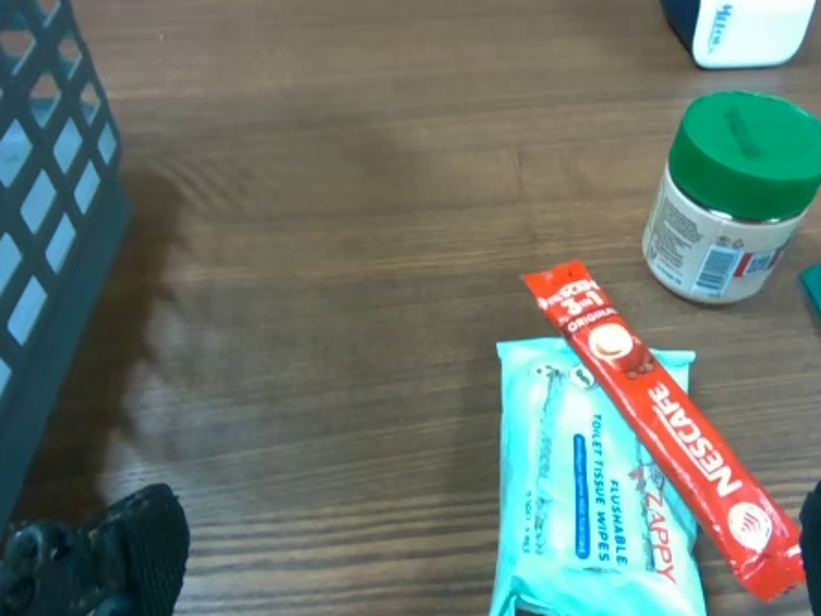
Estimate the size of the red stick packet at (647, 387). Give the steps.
True size: about 15.5 cm
Edges: (559, 265), (792, 586)
Size in the image = sqrt((792 - 559)^2 + (586 - 265)^2) = 397 px
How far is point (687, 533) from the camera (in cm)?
20.4
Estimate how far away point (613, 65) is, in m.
0.45
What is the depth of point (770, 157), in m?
0.25
